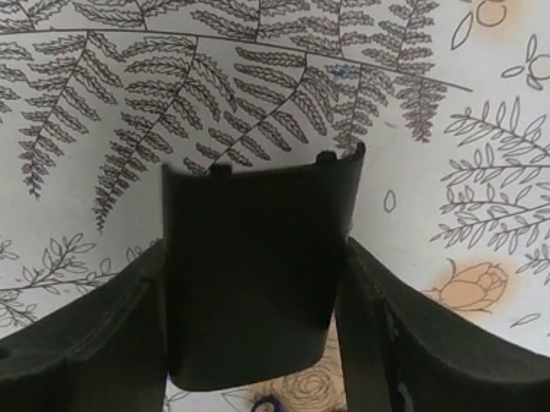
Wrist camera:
What's the depth to the spot at pixel column 61, row 35 (mm)?
Answer:
124 millimeters
Let me know the depth of the spot at pixel column 0, row 354. Answer in mm.
Answer:
73 millimeters
From this vantage point, how far off is the spot at pixel column 138, row 285 (mm)?
Answer:
108 millimeters
The spot at pixel column 0, row 354 and the spot at pixel column 61, row 35: distance (mm)?
Answer:
77 millimeters
Camera-to-spot at pixel column 120, row 151 range (mm)?
Answer:
138 millimeters
Depth estimate for the spot at pixel column 542, row 168, please. Answer in mm.
Answer:
147 millimeters
